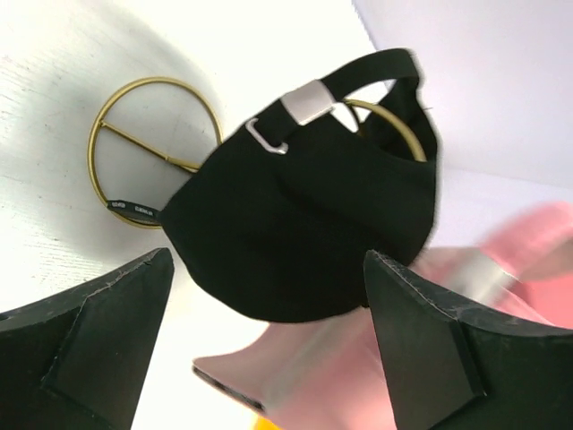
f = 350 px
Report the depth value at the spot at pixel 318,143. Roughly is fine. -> 18 centimetres
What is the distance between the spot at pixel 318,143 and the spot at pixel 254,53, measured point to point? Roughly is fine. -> 26 centimetres
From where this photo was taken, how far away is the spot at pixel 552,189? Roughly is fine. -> 83 centimetres
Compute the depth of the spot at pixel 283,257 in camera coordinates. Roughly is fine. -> 19 centimetres
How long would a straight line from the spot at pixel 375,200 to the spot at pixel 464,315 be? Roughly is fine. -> 11 centimetres
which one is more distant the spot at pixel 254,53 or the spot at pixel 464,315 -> the spot at pixel 254,53
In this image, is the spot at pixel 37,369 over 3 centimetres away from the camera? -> yes
